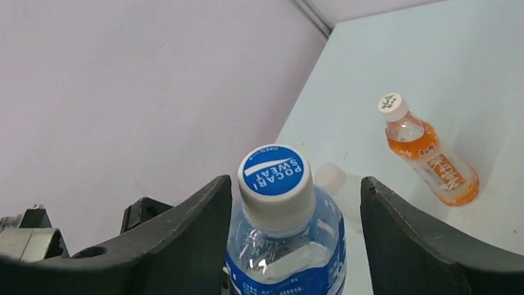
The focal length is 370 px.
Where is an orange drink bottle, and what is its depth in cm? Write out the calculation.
Location: (452, 179)
Edge pixels: (410, 164), (438, 138)
Apparent size = sqrt((438 - 410)^2 + (164 - 138)^2) = 38 px
True size: about 4.7 cm
Depth = focal length * true size / apparent size = 370 * 4.7 / 38 = 45.8 cm
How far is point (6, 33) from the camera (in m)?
0.622
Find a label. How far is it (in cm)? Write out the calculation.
Location: (273, 170)
Edge pixels: (243, 170), (303, 170)
Apparent size = 303 - 243 = 60 px
True size: about 2.4 cm
Depth = focal length * true size / apparent size = 370 * 2.4 / 60 = 14.8 cm
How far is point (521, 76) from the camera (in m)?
0.568
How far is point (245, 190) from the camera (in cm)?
14.3
